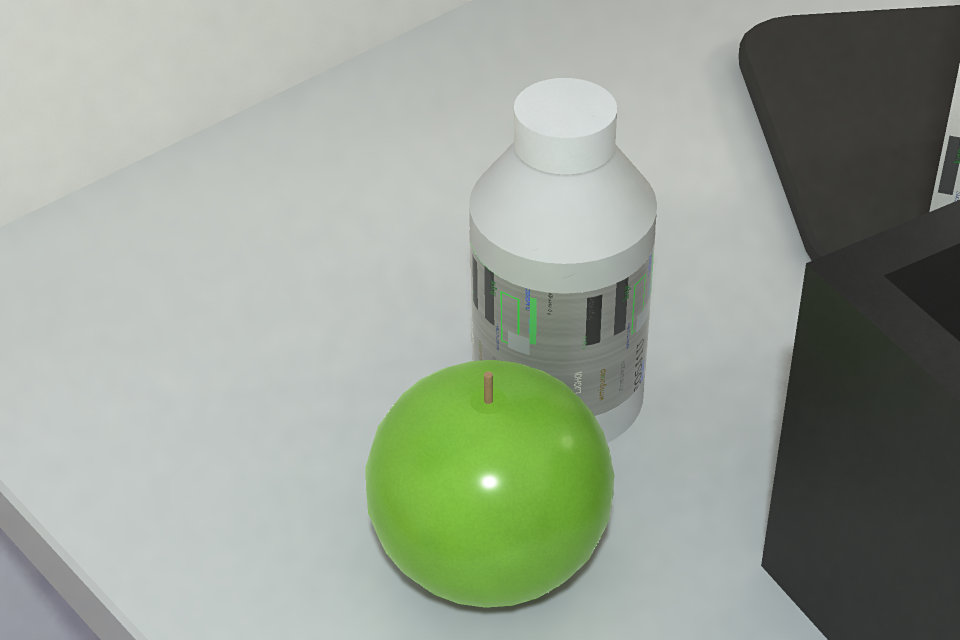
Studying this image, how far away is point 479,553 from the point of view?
48.0 cm

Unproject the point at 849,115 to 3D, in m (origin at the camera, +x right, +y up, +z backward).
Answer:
(0.144, 0.080, -0.684)

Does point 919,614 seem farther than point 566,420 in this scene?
No

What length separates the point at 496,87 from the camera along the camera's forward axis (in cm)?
71.9

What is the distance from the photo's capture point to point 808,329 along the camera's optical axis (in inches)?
18.11

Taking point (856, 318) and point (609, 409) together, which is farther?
point (609, 409)

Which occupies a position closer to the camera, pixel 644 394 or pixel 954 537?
pixel 954 537

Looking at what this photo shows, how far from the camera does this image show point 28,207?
65.9 cm

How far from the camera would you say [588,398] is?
0.551 metres

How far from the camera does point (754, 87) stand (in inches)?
27.62

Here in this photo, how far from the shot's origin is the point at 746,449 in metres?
0.566

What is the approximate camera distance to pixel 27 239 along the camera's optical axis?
65.0 cm

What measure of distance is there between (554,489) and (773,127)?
251 millimetres

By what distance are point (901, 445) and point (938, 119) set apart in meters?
0.275

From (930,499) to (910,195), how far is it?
233 mm

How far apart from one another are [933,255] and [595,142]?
0.103 meters

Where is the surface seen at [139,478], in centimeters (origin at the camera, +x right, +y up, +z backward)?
(-10.9, -5.1, -56.0)
